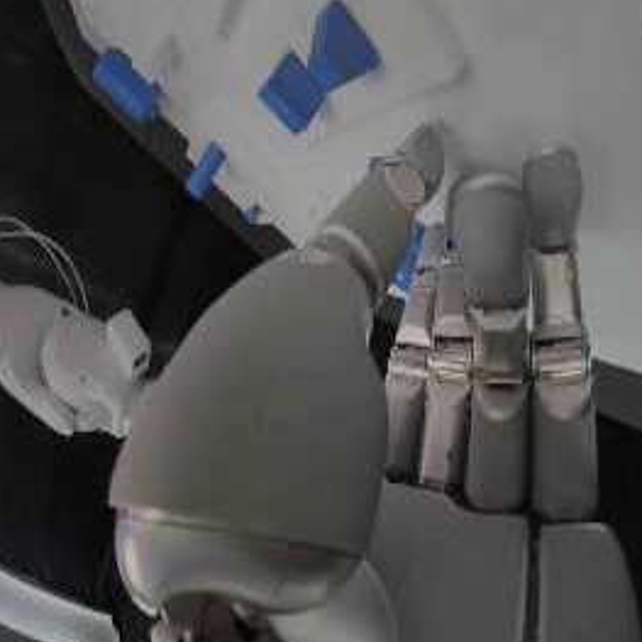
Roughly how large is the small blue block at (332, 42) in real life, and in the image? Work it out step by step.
Physical size ≈ 1.7 cm
Opposite edges: (318, 22), (355, 77)
Size in the image = sqrt((355 - 318)^2 + (77 - 22)^2) = 66 px
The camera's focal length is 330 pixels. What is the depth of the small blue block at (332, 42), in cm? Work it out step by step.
Depth = focal length * physical size / size in the image = 330 * 1.7 / 66 = 8.5 cm
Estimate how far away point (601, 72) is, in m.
0.062
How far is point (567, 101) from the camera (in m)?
0.075
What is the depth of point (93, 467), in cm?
104.2
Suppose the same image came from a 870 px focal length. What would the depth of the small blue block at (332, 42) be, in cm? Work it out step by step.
Depth = focal length * physical size / size in the image = 870 * 1.7 / 66 = 22.4 cm
